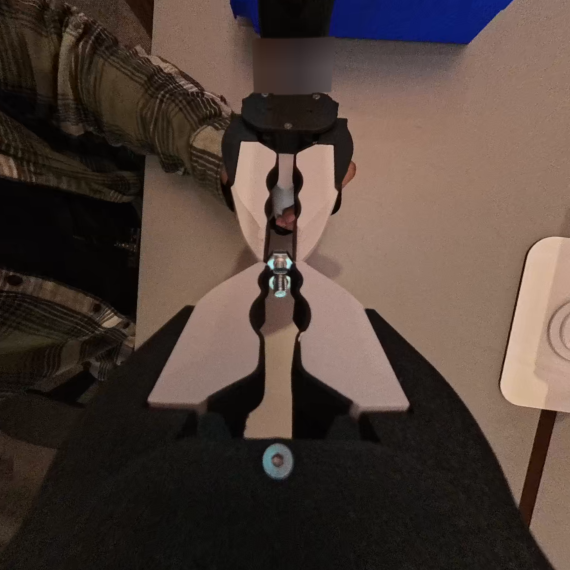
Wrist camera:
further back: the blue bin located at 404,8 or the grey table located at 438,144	The grey table
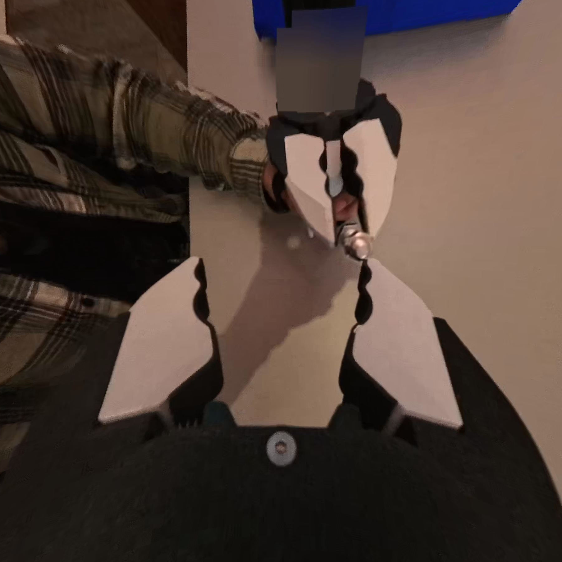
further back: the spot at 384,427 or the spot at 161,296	The spot at 161,296
